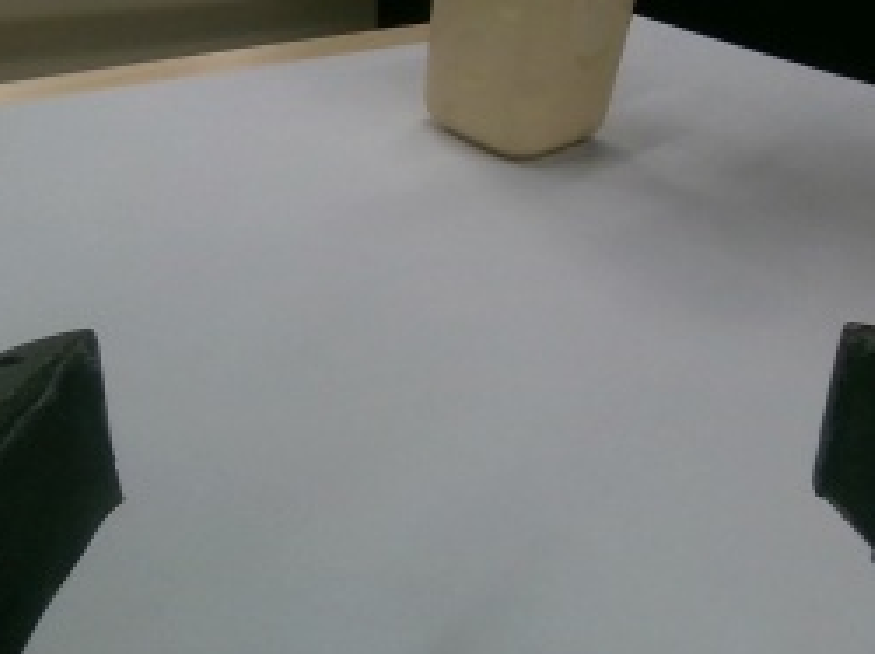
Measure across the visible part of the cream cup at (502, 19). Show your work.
Actual size ≈ 9.8 cm
Edge pixels: (430, 10), (625, 35)
Size in the image = √((625 - 430)² + (35 - 10)²) = 197 px
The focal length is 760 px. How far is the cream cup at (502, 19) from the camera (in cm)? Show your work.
Depth = focal length · actual size / size in the image = 760 · 9.8 / 197 = 37.8 cm
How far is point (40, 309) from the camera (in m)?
0.254
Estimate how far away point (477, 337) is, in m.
0.263
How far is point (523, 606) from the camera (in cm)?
17.7
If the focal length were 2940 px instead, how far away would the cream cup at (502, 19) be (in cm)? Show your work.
Depth = focal length · actual size / size in the image = 2940 · 9.8 / 197 = 146.3 cm
